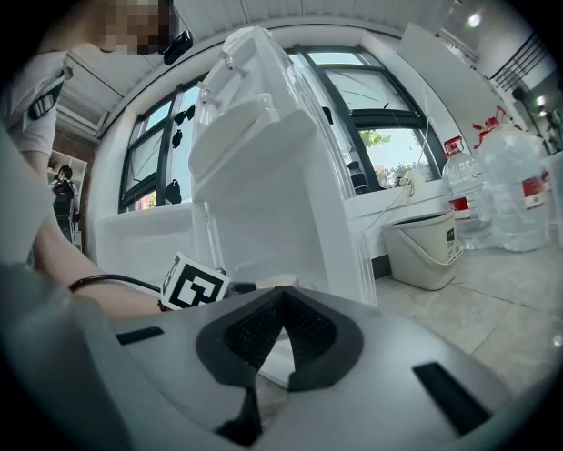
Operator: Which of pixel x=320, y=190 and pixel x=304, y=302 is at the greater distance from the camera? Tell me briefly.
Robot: My answer is pixel x=320, y=190.
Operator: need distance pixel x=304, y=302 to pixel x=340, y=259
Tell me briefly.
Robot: Somewhere around 8.1 cm.
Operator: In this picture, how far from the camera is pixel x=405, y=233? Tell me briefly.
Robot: Around 35.5 cm.
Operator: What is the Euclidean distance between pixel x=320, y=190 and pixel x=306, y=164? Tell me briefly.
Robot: 3.9 cm
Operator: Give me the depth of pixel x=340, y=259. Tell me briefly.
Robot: Somewhere near 14.7 cm.
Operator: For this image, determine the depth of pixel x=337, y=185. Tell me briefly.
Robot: Depth: 14.2 cm.
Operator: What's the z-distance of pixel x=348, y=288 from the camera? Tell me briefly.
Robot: I'd estimate 14.4 cm.
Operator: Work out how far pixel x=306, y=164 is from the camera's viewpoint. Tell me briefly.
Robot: Depth: 15.9 cm.
